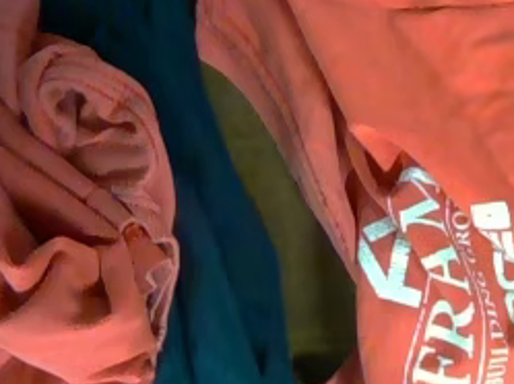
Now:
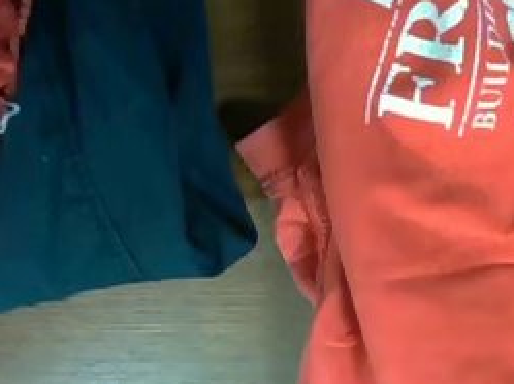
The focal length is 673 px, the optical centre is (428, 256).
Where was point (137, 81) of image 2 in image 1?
[239, 377]
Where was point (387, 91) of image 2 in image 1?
[418, 366]
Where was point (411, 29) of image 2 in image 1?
[434, 321]
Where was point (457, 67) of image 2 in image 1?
[468, 353]
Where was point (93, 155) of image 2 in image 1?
out of view
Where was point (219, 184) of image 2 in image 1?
out of view
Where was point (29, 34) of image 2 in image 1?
[165, 352]
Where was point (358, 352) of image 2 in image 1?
out of view
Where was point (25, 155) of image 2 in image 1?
out of view
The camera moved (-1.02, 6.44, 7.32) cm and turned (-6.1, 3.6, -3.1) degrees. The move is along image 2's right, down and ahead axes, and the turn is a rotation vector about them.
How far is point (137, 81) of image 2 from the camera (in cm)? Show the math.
Match in image 1: (239, 377)
Lens distortion: small
Corrected for the turn = (239, 377) rotated by (6.1, -3.6, 3.1) degrees = (191, 294)
Disparity in y = 294 - 81 = 213 px
Pixels from centre = 294 - 256 = 38 px
Depth = (focal length * move down - pixels from centre * move ahead) / disparity = (673 * 6.44 - 38 * 7.32) / 213 = (4334.12 - 278.16) / 213 = 4055.96 / 213 = 19.0 cm
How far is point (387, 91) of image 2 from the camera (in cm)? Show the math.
Match in image 1: (418, 366)
Lens distortion: small
Corrected for the turn = (418, 366) rotated by (6.1, -3.6, 3.1) degrees = (372, 292)
Disparity in y = 292 - 91 = 201 px
Pixels from centre = 292 - 256 = 36 px
Depth = (focal length * move down - pixels from centre * move ahead) / disparity = (673 * 6.44 - 36 * 7.32) / 201 = (4334.12 - 263.52) / 201 = 4070.6 / 201 = 20.3 cm
